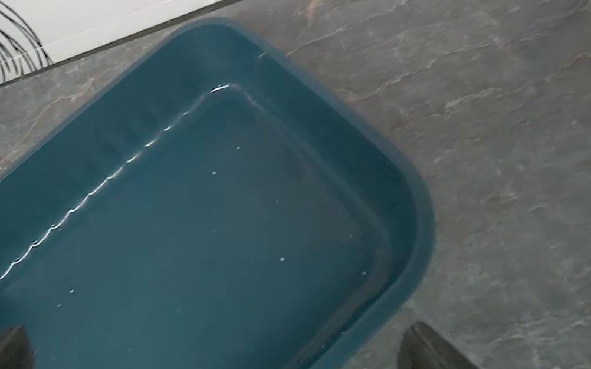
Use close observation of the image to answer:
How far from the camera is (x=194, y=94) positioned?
1.105 feet

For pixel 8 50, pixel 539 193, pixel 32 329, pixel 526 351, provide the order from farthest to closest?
pixel 8 50 → pixel 32 329 → pixel 539 193 → pixel 526 351

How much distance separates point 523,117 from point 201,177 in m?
0.227

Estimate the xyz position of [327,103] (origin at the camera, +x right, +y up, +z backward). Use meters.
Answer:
(0.017, 0.046, -0.240)

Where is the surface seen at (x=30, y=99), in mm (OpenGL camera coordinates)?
(-323, 94, -424)

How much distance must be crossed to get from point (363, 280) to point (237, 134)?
14.0cm

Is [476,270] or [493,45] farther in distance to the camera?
[493,45]

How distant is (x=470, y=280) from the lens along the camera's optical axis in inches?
10.19

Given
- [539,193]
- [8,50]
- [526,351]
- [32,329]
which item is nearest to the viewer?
[526,351]

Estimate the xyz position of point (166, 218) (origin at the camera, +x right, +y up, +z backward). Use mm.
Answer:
(-105, -25, -312)

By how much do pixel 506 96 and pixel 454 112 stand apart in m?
0.033

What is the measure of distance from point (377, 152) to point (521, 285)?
0.105 metres

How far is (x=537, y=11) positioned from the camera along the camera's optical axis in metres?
0.322

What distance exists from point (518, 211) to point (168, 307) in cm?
22.8

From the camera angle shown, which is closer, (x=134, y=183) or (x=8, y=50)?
(x=134, y=183)

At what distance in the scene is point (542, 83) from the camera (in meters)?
0.296

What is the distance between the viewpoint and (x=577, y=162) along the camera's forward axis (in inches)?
10.73

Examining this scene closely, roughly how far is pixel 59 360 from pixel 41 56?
37.4cm

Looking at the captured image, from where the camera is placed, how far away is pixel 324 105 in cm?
24.5

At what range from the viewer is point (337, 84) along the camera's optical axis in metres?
0.330

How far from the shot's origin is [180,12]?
44.1 cm

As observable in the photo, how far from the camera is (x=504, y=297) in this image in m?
0.254
